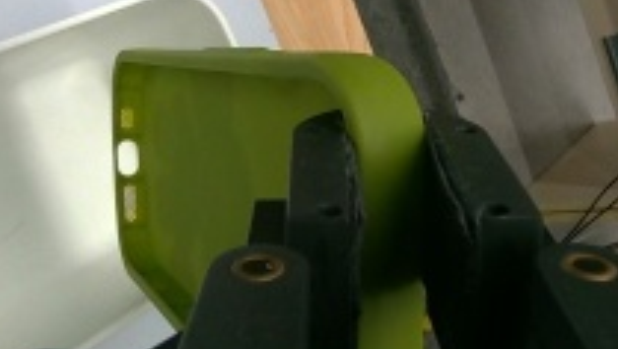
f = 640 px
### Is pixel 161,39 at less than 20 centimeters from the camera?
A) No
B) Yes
A

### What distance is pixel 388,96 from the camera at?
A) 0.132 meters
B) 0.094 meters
B

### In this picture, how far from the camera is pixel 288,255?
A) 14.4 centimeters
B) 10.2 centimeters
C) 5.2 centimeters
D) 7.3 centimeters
D

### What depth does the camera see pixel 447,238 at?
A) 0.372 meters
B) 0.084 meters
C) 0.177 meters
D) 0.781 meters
B

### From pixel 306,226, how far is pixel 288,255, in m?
0.005 meters.

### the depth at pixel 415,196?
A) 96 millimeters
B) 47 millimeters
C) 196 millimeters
A

